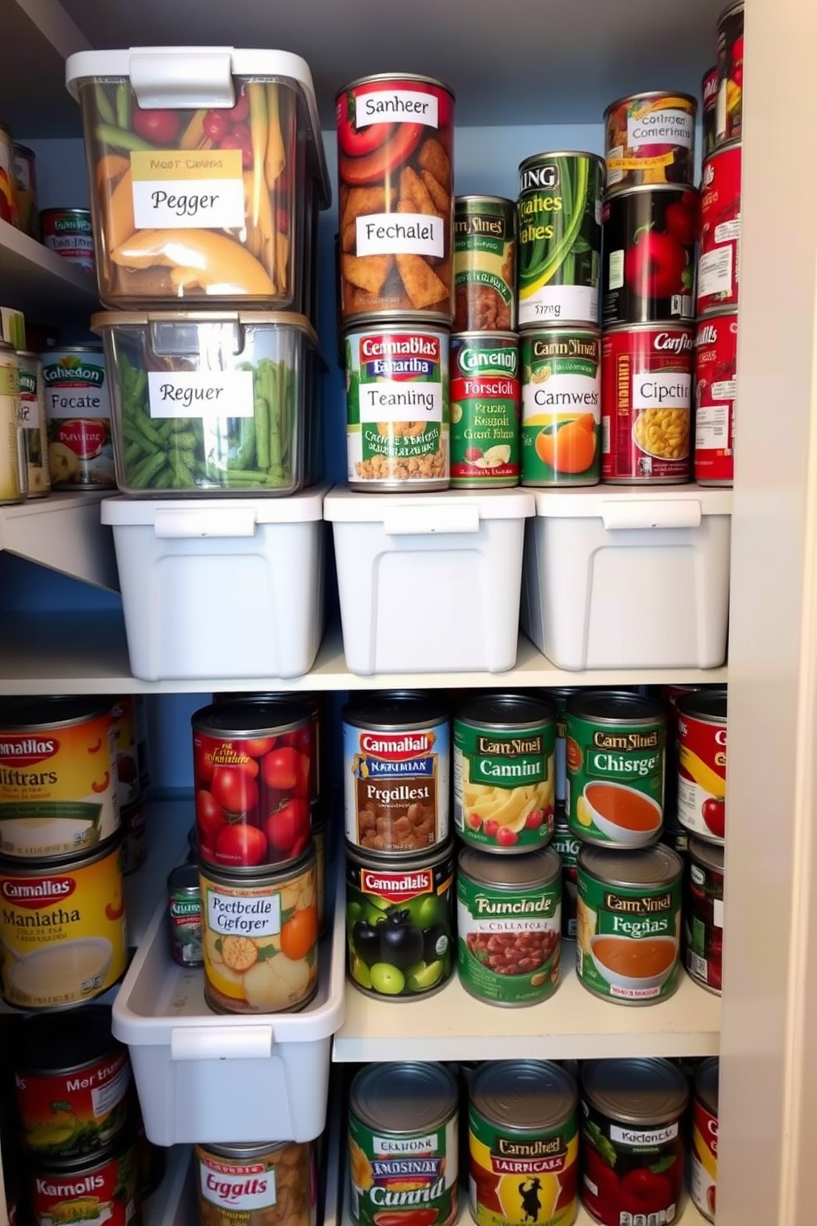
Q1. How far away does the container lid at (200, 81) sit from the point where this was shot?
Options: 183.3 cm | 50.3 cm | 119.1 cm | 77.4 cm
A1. 77.4 cm

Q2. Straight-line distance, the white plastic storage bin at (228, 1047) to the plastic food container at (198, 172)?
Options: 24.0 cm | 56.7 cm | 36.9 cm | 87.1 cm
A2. 56.7 cm

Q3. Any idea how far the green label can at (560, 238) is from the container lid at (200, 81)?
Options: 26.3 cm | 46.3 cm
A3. 26.3 cm

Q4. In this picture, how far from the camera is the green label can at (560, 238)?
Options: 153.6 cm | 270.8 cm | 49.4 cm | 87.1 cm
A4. 87.1 cm

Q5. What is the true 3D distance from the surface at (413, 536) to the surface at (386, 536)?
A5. 1.8 cm

